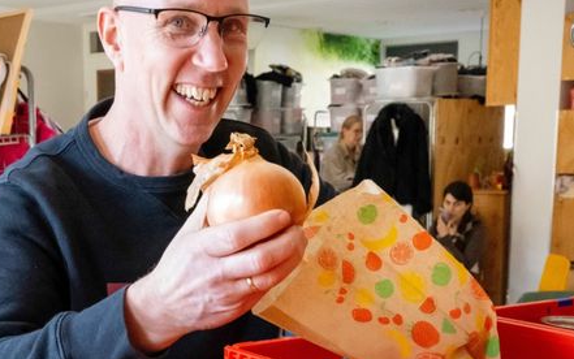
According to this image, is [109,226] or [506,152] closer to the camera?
[109,226]

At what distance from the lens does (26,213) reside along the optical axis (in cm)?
128

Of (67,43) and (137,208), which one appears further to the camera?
(67,43)

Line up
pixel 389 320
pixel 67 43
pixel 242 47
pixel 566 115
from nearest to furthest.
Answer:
pixel 389 320 → pixel 242 47 → pixel 566 115 → pixel 67 43

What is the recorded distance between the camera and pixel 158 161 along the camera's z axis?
1.44 meters

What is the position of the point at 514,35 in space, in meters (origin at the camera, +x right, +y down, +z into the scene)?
(1.69, -1.06, 6.94)

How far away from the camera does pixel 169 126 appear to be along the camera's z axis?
1336mm

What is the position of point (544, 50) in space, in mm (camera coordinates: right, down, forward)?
(1805, -900, 6574)

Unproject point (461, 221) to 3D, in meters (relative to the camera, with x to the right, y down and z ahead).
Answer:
(1.23, 0.31, 6.44)

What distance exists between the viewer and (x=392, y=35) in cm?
1221

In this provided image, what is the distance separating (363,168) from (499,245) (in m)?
1.36

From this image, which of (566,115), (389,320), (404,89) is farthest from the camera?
(404,89)

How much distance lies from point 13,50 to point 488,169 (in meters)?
5.84

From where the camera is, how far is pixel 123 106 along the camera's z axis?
141cm

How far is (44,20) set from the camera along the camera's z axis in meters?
10.1

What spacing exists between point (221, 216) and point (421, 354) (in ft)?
0.96

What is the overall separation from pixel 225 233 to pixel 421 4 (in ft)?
28.5

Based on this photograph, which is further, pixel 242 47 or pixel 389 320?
pixel 242 47

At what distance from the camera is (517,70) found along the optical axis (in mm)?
6837

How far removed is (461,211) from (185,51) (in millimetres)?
5334

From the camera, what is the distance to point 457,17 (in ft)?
34.1

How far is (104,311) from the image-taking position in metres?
0.95

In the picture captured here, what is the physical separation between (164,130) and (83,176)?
0.55 ft
